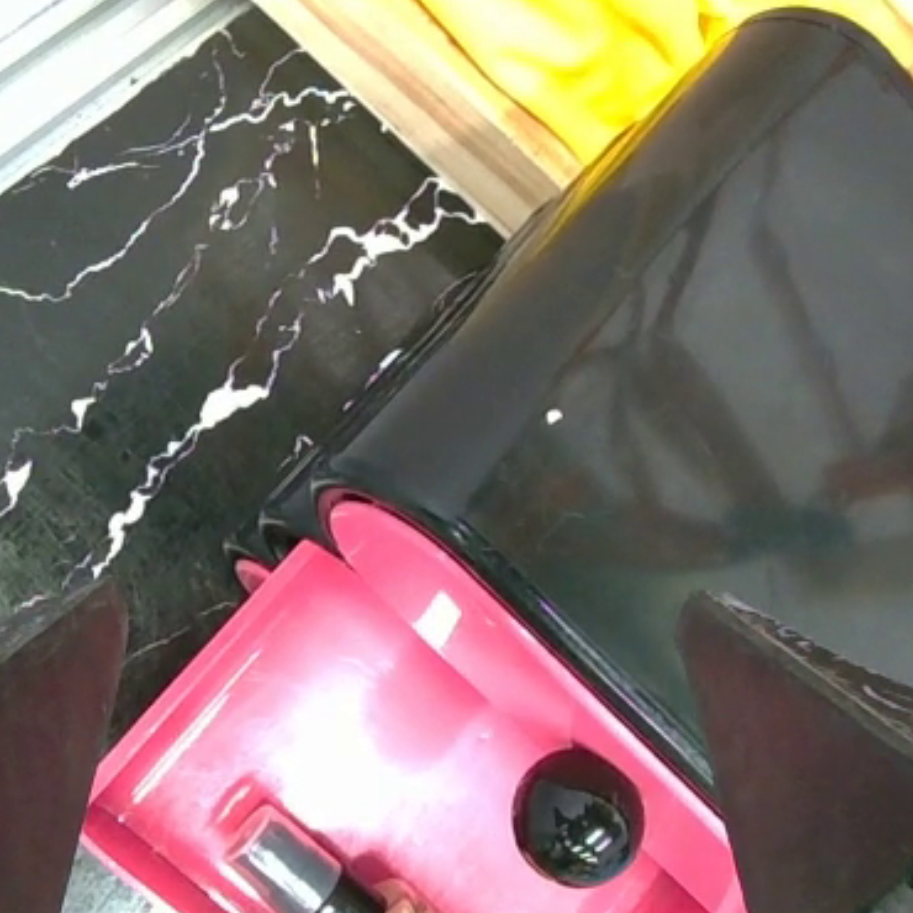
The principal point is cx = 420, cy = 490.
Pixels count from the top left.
Compute the position of the small black knob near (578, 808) relative to the camera in mm. Axis convention: x right, y down, z forward.
Answer:
(35, 70, 211)
